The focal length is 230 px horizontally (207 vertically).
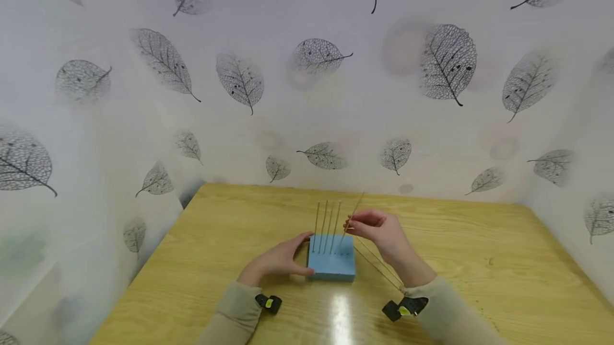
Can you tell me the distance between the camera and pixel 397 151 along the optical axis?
0.59m

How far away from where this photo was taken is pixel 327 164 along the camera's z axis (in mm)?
641

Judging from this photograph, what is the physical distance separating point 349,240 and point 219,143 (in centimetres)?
45.0

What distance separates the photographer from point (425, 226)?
0.60m

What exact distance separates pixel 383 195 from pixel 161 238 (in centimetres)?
62.9

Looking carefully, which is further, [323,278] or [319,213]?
[319,213]

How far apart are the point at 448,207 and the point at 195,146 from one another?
2.480ft

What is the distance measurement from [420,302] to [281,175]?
48.1cm

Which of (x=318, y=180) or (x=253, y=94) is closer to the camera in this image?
(x=253, y=94)

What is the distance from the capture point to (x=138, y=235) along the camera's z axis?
520mm

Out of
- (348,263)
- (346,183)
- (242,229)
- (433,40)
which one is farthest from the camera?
(346,183)

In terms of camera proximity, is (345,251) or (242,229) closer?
(345,251)

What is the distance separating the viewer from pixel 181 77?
1.693 feet

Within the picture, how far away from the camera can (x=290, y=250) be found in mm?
482

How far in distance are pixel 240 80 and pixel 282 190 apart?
36.6cm

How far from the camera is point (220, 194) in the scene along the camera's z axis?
703 mm

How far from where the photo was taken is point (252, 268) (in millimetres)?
433

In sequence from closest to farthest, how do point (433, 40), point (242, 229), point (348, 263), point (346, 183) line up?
point (433, 40) → point (348, 263) → point (242, 229) → point (346, 183)

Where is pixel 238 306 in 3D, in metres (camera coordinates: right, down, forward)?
(-0.116, 0.248, 0.377)

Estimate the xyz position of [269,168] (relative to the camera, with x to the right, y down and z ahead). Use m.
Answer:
(-0.114, -0.014, 0.681)

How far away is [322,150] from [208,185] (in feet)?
1.31

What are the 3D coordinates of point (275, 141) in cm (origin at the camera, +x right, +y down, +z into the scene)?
(-8.7, -9.4, 61.2)

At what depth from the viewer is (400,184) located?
0.67 m
